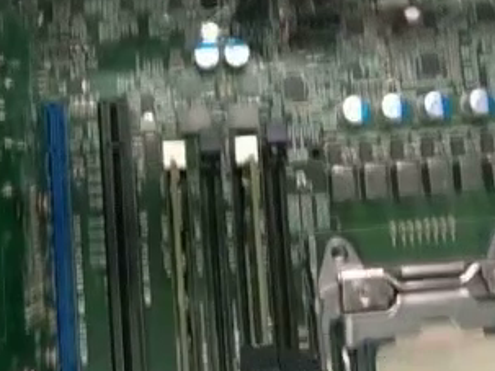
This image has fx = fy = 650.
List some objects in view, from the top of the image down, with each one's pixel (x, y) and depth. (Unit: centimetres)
blue silver capacitor: [437, 105], 20.5 cm
blue silver capacitor: [355, 110], 20.3 cm
black memory slot: [275, 156], 20.3 cm

